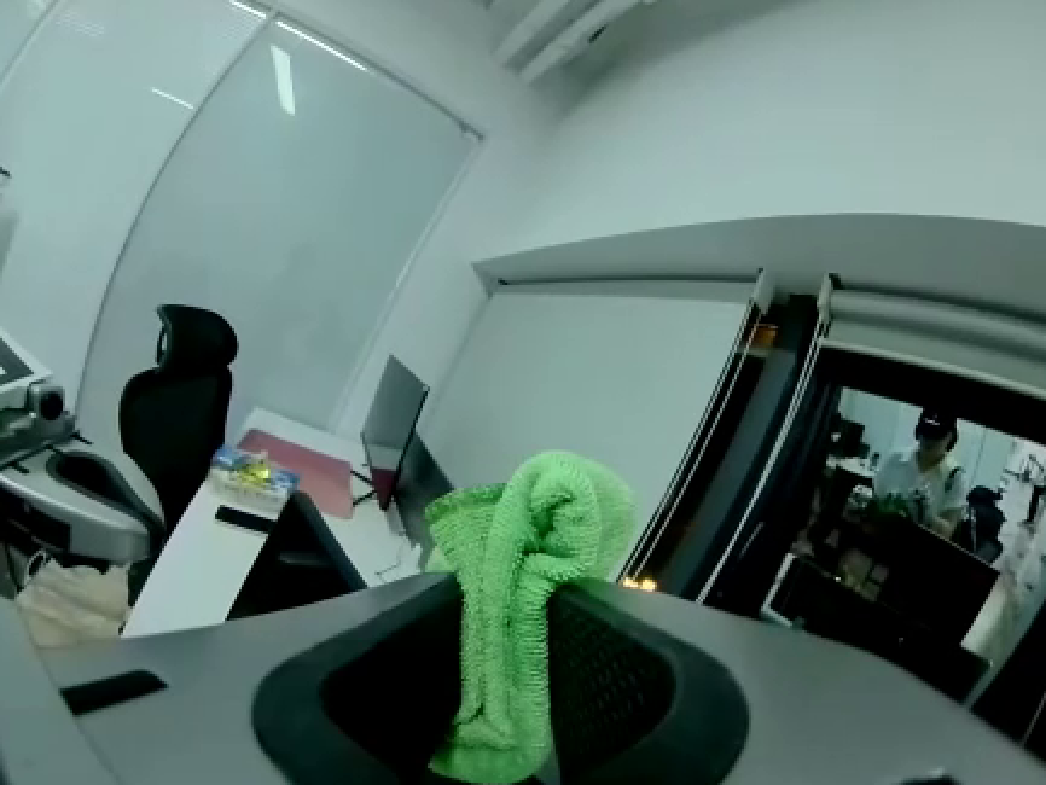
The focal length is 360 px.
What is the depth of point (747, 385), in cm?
68.9
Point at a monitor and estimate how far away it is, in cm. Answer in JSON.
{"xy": [402, 394], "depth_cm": 107.5}
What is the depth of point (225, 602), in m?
0.492
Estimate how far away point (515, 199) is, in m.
1.648
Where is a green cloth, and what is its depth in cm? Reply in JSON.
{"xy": [537, 532], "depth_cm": 9.7}
